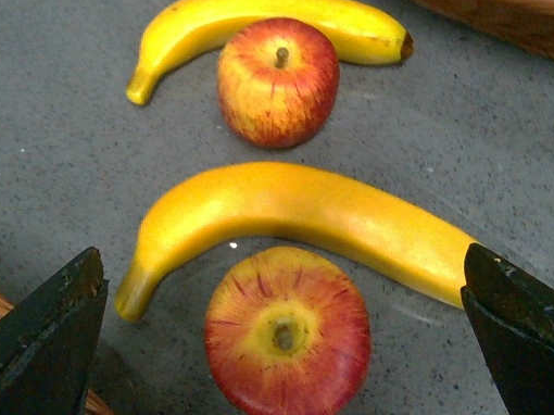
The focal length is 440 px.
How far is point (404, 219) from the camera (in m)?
0.205
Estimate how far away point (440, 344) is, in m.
0.205
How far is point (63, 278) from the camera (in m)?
0.083
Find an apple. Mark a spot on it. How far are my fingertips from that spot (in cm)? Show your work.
Where the fingertips would meet: at (273, 252), depth: about 10.2 cm
Apple: at (287, 330), depth: about 16.2 cm
Ahead = object depth - fingertip depth = 16.2 - 10.2 = 6.0 cm
Right of the fingertips: about 1.1 cm
Down from the fingertips: about 4.2 cm
Distance = sqrt(ahead^2 + right^2 + down^2) = sqrt(6.0^2 + 1.1^2 + 4.2^2) = 7.4 cm
